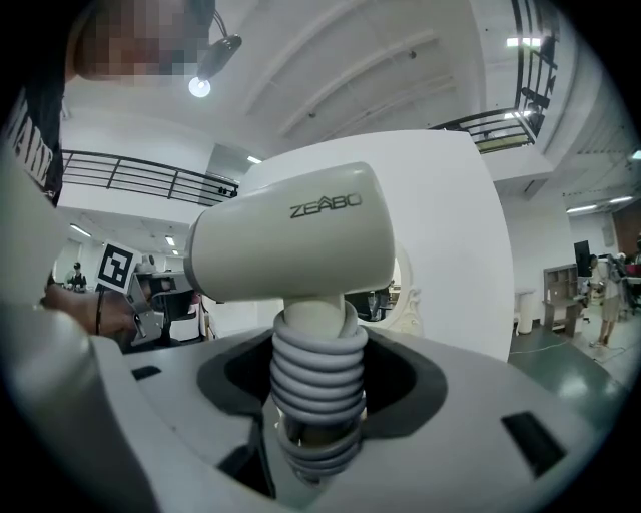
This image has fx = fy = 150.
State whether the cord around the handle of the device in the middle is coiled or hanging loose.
Coiled around the handle

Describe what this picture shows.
A fisheye view shows a pale hair dryer with a gray cord wrapped around its handle, in front of a white rounded panel in a large room with railed upper levels, with a person partly visible at the left.

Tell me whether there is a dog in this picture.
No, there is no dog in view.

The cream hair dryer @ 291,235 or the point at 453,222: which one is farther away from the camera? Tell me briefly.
the point at 453,222

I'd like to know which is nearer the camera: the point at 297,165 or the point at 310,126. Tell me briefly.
The point at 297,165.

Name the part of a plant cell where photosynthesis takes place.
The chloroplast

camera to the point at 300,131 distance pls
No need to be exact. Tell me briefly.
About 4.2 m.

